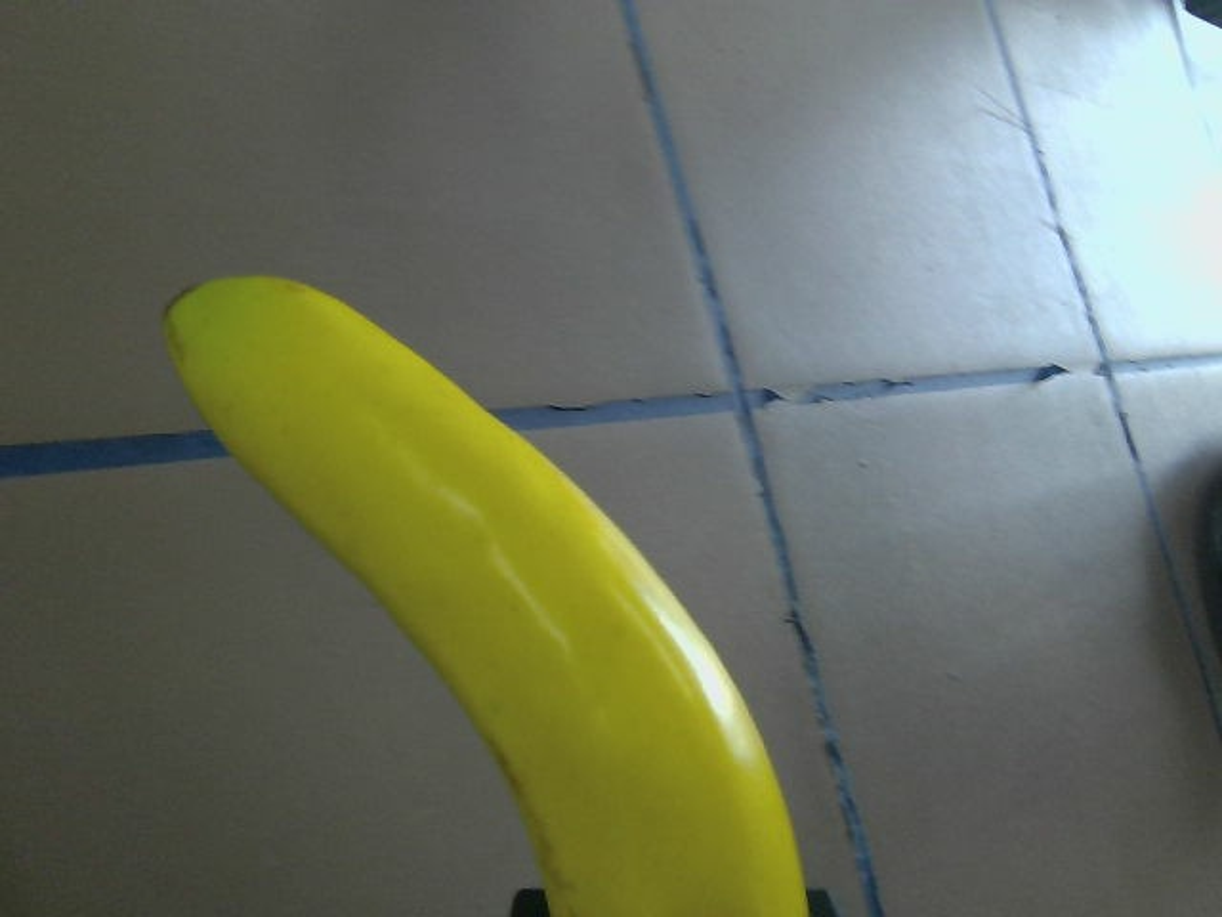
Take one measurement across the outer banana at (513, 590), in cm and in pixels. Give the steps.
True size ≈ 3.4 cm
Edge pixels: (426, 652), (610, 522)
Apparent size = √((610 − 426)² + (652 − 522)²) = 225 px
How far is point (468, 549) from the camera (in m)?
0.129
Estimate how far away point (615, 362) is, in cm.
41.2
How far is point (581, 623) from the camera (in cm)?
12.5
